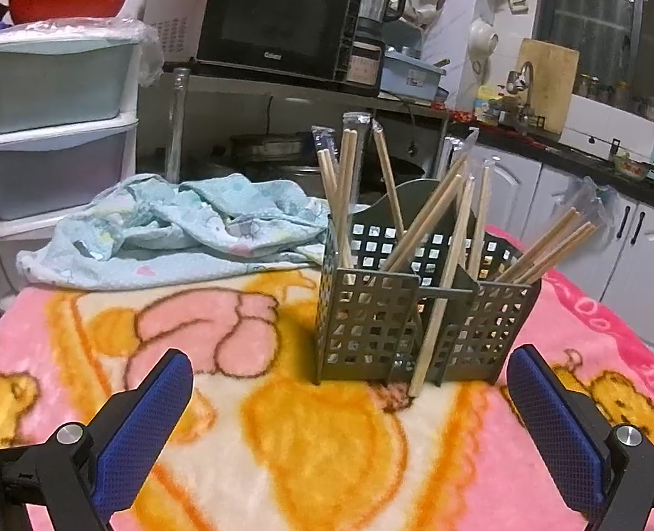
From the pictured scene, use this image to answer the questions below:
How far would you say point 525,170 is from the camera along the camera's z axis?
52.02 inches

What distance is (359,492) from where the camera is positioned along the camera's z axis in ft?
0.718

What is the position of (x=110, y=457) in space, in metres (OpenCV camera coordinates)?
(-0.045, 0.040, 0.063)

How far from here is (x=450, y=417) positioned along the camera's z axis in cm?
29.0

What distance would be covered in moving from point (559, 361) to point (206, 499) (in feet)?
1.216

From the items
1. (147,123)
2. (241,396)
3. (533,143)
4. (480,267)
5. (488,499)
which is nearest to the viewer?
(488,499)

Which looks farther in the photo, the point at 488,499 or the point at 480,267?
the point at 480,267

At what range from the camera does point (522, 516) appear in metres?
0.201

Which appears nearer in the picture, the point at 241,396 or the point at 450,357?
the point at 241,396

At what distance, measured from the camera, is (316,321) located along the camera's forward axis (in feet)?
1.272

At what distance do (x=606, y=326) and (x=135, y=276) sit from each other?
24.88 inches

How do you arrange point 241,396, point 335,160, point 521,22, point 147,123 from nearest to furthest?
point 241,396, point 335,160, point 147,123, point 521,22

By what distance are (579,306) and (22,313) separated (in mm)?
717

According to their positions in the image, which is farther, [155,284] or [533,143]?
[533,143]

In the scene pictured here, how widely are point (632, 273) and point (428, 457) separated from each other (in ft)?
4.548

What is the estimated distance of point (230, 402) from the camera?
0.898 ft

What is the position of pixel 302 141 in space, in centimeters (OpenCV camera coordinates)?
(-7.4, -35.9, 108.6)

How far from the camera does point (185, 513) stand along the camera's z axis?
0.183 metres

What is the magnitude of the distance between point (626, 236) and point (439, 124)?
87.8 centimetres

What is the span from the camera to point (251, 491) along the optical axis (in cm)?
20.8

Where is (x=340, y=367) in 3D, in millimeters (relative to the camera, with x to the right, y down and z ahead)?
(11, 84, 309)

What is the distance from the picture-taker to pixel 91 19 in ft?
1.501

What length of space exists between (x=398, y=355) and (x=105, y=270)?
319mm
